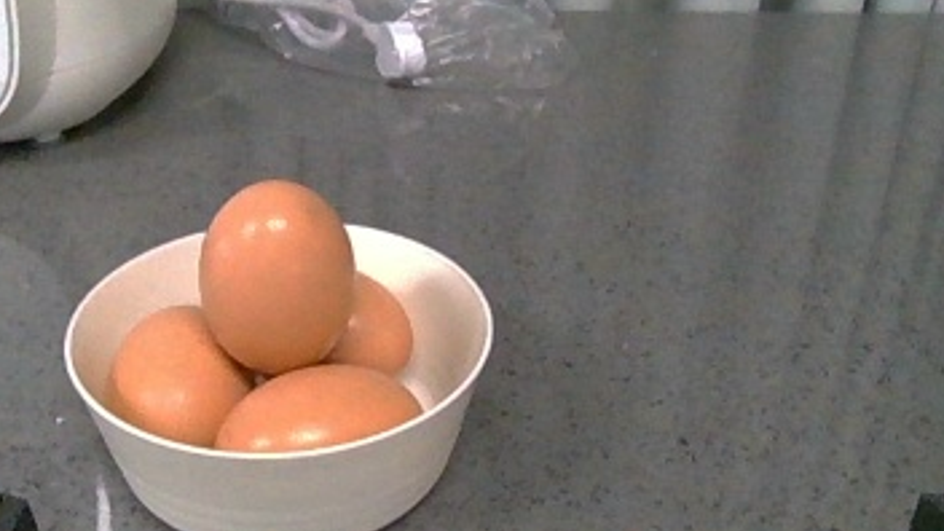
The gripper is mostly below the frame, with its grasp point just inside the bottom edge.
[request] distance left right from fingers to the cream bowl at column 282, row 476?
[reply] Left by 2.8 centimeters.
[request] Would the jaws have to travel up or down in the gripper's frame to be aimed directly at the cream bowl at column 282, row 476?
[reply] Down.
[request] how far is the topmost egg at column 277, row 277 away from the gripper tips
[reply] Approximately 18.1 centimeters.
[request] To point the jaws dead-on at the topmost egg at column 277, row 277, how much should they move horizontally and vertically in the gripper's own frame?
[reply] Left by 3.1 centimeters, down by 6.7 centimeters.
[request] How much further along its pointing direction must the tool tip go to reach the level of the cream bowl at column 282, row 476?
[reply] Approximately 12.3 centimeters.
